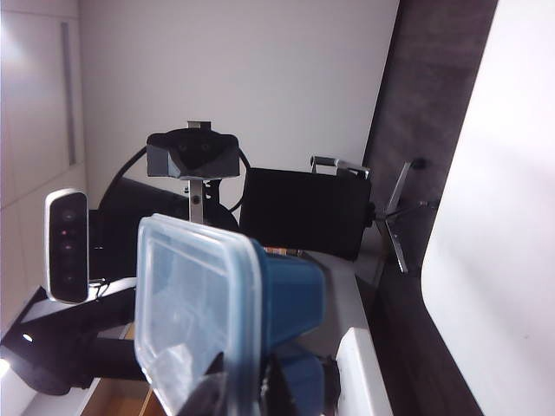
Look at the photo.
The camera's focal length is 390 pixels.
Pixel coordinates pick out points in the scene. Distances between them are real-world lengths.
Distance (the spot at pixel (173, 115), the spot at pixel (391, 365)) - 2.57 metres
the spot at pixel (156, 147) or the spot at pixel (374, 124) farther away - the spot at pixel (374, 124)
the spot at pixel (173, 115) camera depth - 3.40 metres
